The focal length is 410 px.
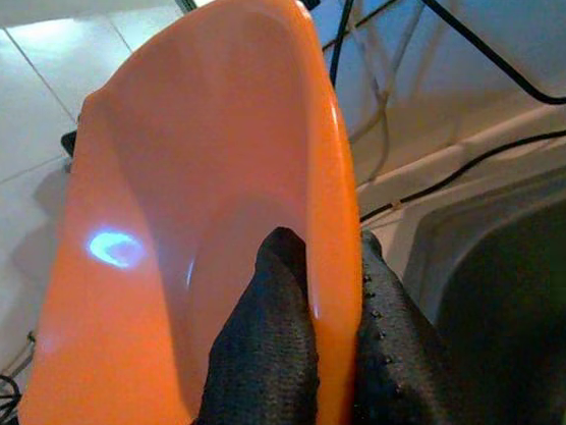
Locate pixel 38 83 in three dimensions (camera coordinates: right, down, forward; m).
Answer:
(-0.500, -0.264, 0.835)

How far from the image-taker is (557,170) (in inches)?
13.75

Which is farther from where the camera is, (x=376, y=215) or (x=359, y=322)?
(x=376, y=215)

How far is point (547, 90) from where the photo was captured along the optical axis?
377mm

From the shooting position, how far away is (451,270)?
0.331 meters

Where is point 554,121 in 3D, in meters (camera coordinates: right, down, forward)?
(0.258, -0.086, 0.381)

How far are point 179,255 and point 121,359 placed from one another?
5.4 cm

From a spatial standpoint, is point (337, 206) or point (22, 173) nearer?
point (337, 206)

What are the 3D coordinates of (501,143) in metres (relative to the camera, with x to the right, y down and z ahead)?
(0.224, -0.071, 0.412)

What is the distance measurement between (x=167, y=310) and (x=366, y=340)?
0.157 metres

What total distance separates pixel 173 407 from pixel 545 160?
0.379 meters

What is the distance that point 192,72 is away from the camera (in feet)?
0.490

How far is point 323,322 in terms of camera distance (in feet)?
0.210

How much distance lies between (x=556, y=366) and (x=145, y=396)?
13.87 inches

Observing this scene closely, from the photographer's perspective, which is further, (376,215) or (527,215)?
(376,215)

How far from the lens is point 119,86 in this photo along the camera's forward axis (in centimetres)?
18.4

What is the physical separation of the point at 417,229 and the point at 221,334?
37.2cm

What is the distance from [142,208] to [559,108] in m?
0.385

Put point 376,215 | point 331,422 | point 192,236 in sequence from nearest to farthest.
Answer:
1. point 331,422
2. point 192,236
3. point 376,215

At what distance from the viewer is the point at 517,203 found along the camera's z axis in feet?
1.148

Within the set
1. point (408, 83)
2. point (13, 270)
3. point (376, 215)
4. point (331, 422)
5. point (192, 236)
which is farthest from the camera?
point (13, 270)

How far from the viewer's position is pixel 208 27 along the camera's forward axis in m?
0.128

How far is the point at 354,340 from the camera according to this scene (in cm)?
6.3
